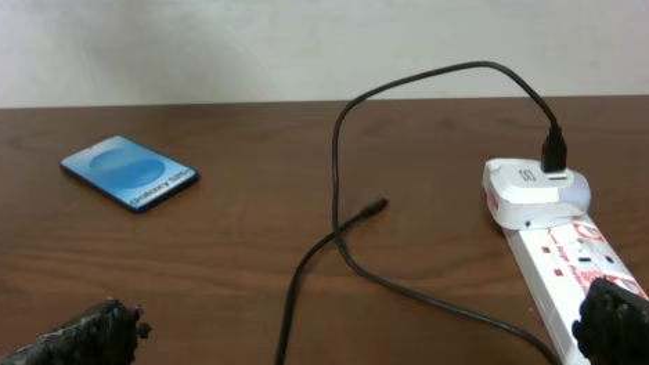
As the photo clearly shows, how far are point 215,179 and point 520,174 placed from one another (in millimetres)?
289

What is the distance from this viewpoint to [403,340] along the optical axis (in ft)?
0.94

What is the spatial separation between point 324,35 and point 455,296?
0.38 metres

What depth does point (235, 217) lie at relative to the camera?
0.41m

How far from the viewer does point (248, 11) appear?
55.3 cm

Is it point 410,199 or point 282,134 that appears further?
point 282,134

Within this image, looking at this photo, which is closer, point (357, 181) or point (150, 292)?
point (150, 292)

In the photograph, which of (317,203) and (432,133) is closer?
(317,203)

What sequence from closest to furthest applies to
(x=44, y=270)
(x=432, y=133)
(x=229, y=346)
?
(x=229, y=346), (x=44, y=270), (x=432, y=133)

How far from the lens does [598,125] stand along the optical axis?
50.6 cm

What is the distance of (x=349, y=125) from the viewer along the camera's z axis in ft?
1.78

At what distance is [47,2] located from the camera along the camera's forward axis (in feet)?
1.85

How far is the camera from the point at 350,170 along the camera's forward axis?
0.46 m

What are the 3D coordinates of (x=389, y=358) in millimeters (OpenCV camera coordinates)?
(40, 108, 276)

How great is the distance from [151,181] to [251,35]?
0.785 feet

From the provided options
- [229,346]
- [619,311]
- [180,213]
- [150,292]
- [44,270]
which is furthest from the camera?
[180,213]

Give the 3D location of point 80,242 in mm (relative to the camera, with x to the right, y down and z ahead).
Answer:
(-207, 51, 391)

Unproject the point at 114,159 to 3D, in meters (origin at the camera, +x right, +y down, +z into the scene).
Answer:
(-0.222, -0.025, 0.482)

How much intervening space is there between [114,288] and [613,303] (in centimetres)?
34.0

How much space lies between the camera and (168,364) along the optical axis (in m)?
0.28

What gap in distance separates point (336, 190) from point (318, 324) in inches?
5.92

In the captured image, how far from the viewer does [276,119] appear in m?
0.57

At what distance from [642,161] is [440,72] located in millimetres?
249
